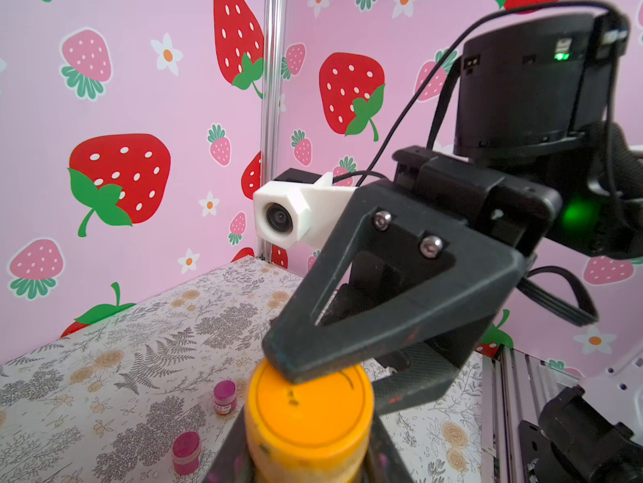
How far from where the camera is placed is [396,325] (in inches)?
3.01

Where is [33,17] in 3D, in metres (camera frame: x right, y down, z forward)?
(-0.397, -0.289, 0.379)

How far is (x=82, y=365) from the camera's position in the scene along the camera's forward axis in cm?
44.6

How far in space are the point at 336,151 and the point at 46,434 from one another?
702mm

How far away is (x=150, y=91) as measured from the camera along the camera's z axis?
0.521 meters

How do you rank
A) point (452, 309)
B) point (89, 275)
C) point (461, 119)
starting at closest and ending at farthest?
point (452, 309), point (461, 119), point (89, 275)

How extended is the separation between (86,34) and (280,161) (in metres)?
0.458

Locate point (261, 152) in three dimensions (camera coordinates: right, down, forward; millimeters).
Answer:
(-179, -242, 800)

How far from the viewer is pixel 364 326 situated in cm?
7.7

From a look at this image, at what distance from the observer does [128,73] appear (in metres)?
0.485

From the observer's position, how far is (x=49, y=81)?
0.406m

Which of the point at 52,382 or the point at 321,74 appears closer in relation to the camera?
the point at 52,382

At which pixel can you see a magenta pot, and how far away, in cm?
(224, 395), 39.1 cm

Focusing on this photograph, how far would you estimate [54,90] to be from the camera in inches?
16.25

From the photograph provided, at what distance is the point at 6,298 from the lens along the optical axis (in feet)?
1.383

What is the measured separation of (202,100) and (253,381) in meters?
0.680

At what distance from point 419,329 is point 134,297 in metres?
0.692

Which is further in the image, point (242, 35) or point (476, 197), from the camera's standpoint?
point (242, 35)
